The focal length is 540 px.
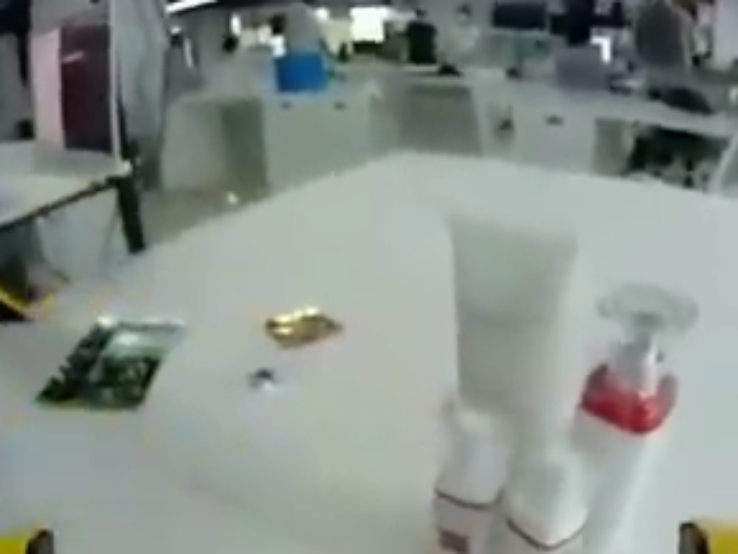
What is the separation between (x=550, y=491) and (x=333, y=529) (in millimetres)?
162

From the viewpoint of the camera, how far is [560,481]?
0.186 metres

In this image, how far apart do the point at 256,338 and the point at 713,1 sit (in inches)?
192.44

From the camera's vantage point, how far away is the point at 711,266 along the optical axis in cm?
63.6

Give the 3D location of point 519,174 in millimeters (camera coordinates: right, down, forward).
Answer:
(316, -217, 1097)

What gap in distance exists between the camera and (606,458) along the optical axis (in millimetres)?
204

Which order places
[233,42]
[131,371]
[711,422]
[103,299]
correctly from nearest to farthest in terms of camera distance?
[711,422], [131,371], [103,299], [233,42]

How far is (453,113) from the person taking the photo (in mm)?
2132

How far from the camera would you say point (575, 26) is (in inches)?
160.99

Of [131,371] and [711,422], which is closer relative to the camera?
[711,422]

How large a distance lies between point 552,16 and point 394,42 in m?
1.465

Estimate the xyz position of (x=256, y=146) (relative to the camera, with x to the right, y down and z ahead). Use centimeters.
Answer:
(-72.2, -84.3, 337.2)

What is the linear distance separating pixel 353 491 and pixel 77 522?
0.623 ft

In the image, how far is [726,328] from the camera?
48.7 centimetres

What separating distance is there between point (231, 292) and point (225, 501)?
330 millimetres

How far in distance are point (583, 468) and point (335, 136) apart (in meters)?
2.821

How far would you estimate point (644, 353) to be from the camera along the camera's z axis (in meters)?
0.195

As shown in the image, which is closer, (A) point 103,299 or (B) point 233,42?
(A) point 103,299

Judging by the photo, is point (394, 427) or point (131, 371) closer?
point (394, 427)

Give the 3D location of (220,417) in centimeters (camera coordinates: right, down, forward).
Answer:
(-11.7, 11.1, 40.7)

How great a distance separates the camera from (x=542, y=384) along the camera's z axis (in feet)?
0.773

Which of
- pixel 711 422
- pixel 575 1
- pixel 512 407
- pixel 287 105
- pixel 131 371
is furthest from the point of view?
pixel 575 1

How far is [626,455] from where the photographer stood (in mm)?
199
